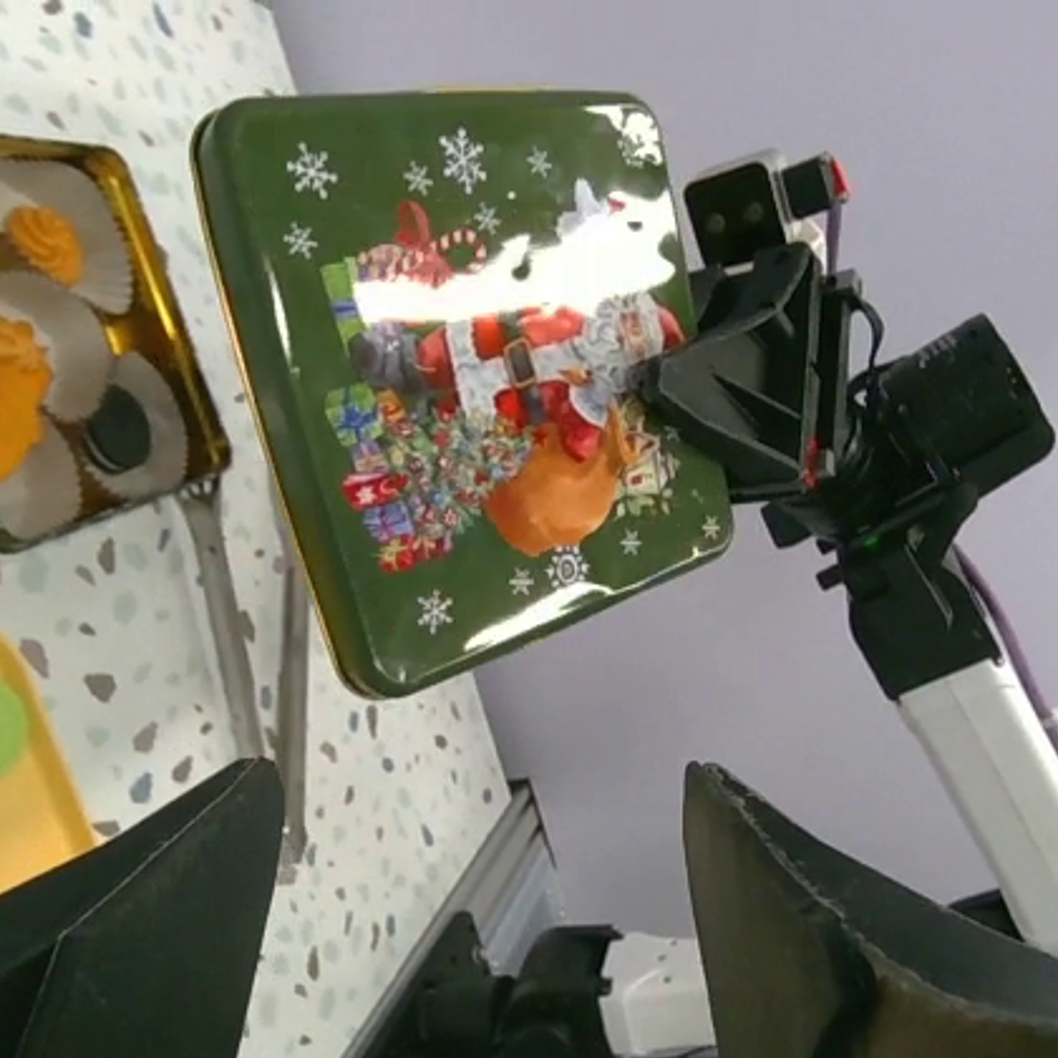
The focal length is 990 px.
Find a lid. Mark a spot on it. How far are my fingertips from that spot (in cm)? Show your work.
Where the fingertips would meet: at (478, 775), depth ≈ 14.8 cm
Lid: at (452, 265), depth ≈ 29.1 cm
Forward = object depth - fingertip depth = 29.1 - 14.8 = 14.3 cm
Right of the fingertips ≈ -1.6 cm
Down from the fingertips ≈ -12.7 cm
Straight-line distance = √(forward² + right² + down²) = √(14.3² + (-1.6)² + (-12.7)²) = 19.2 cm
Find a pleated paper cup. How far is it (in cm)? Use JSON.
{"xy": [49, 207], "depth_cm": 48.3}
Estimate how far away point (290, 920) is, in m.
0.588
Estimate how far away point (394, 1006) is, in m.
0.659
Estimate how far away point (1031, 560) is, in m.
0.770
